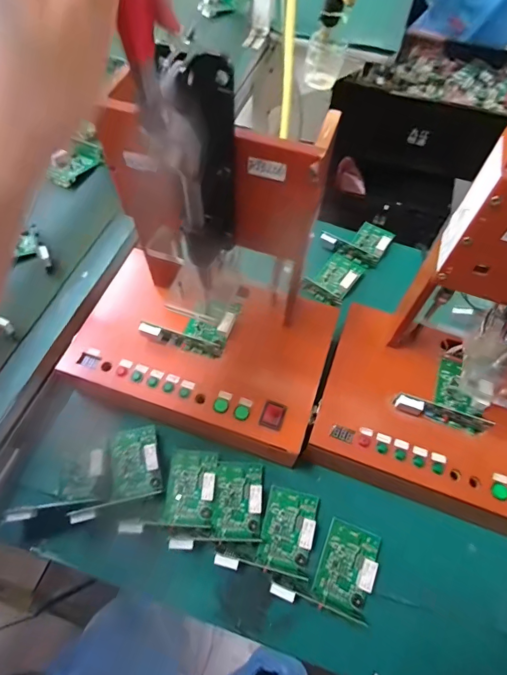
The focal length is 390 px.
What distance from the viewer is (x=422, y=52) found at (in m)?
1.286

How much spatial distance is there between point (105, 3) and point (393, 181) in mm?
1280

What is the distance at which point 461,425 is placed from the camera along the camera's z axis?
17.51 inches

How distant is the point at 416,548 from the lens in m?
0.458

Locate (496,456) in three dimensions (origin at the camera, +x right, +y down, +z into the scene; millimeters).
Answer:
(260, 127, 420)

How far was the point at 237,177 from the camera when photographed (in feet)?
1.063

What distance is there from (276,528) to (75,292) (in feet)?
1.343

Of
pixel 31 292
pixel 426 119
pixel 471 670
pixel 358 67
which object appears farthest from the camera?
pixel 426 119

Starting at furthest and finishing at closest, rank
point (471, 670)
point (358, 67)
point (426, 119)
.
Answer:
point (426, 119) → point (358, 67) → point (471, 670)

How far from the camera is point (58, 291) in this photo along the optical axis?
55.5 centimetres

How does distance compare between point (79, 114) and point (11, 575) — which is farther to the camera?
point (11, 575)

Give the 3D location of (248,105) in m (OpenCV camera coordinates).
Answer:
(-0.014, -0.618, 1.045)

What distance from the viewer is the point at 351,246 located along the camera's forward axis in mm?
641

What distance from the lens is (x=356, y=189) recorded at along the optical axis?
1.298m

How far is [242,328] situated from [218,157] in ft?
0.785

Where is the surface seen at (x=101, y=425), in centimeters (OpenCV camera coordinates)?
(-19.3, 11.2, 49.8)

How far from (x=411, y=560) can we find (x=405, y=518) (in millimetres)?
45

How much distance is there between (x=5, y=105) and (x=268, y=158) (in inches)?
7.35

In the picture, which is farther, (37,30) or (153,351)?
(153,351)

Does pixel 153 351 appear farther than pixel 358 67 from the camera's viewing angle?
No

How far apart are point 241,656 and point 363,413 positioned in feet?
1.252

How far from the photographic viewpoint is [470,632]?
41.5cm

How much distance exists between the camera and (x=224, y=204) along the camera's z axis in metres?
0.346
